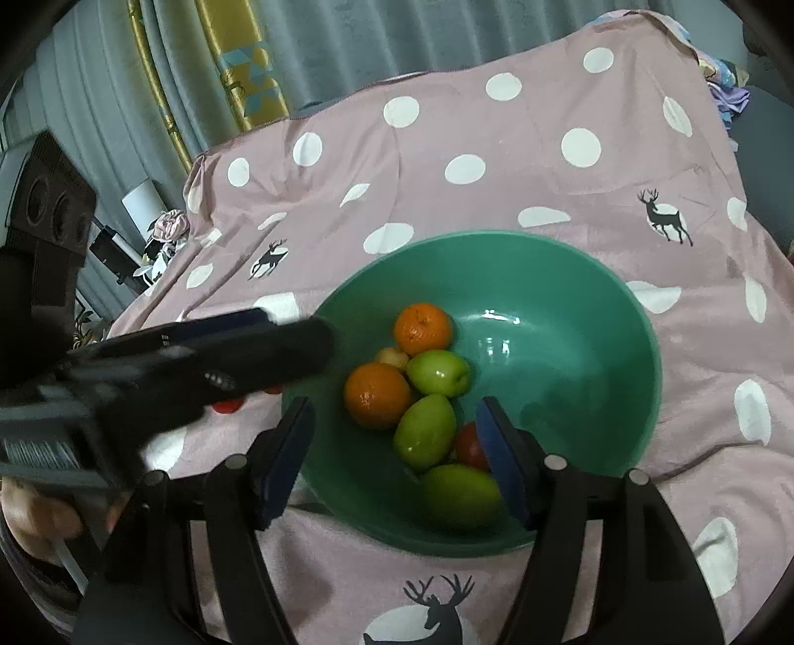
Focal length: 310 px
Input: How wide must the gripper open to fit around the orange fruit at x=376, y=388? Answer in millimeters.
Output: 44
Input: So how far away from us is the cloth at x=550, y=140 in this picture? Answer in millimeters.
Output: 381
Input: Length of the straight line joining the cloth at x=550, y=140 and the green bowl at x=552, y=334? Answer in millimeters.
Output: 374
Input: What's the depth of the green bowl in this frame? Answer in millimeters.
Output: 207
